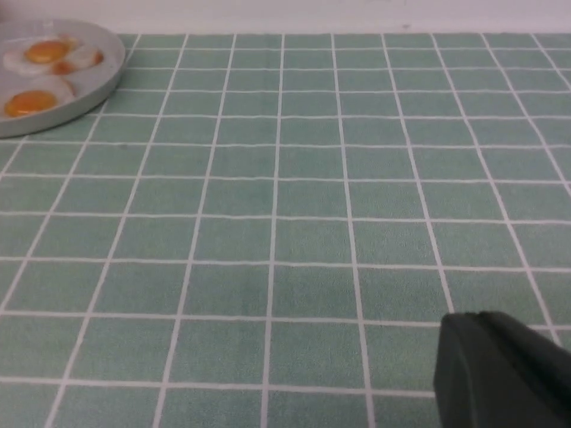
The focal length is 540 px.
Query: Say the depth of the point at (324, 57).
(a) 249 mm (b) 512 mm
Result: (b)
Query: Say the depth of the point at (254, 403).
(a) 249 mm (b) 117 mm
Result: (a)
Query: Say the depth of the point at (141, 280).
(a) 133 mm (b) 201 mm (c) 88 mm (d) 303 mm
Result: (d)
